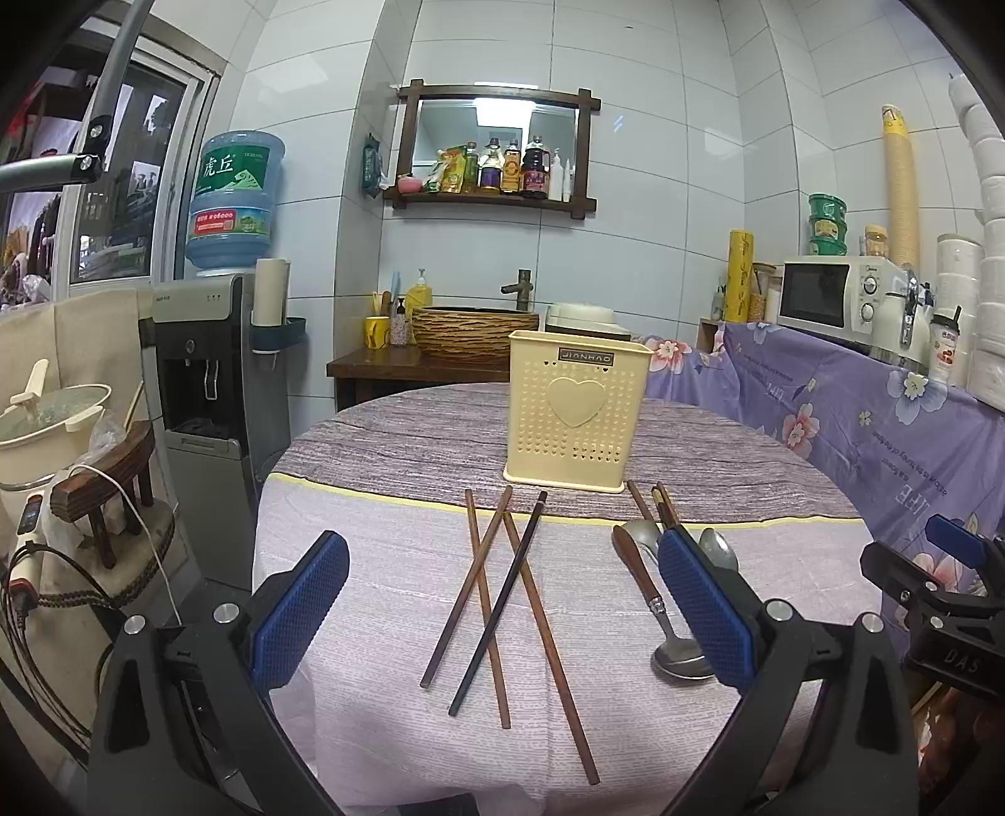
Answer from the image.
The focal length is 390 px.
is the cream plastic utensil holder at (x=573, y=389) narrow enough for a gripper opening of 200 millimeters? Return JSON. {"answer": true}
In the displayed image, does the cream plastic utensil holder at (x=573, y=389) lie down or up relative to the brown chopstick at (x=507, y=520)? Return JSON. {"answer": "up"}
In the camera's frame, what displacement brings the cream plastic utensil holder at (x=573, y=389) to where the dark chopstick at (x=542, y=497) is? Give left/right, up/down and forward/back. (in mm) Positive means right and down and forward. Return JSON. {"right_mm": -31, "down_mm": 103, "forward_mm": -11}
